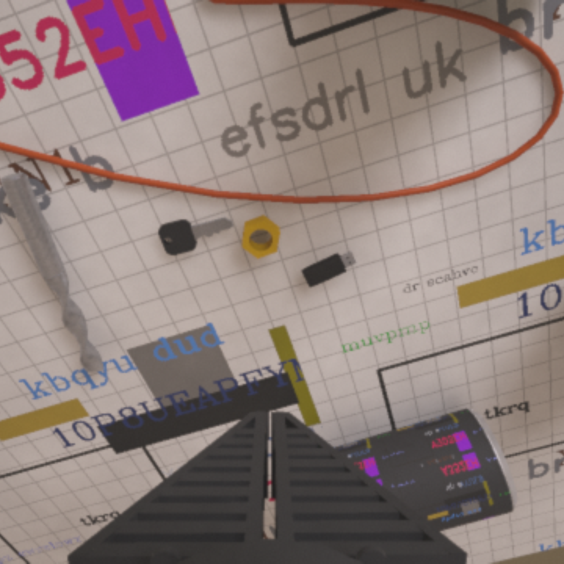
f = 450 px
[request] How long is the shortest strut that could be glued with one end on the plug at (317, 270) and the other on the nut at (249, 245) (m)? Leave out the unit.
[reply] 0.021
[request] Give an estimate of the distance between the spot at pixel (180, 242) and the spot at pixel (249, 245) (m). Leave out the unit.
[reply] 0.038
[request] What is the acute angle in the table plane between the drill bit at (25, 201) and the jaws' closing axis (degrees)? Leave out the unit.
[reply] 81
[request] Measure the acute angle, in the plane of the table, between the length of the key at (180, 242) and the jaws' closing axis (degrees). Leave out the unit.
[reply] 15
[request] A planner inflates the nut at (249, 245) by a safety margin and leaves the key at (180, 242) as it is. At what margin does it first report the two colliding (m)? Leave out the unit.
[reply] 0.006
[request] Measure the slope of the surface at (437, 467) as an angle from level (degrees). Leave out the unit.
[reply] 58
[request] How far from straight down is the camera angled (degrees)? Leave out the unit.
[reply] 28
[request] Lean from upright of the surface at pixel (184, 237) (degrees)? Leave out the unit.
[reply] 89
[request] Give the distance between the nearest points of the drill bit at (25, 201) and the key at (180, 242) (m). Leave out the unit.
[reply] 0.055
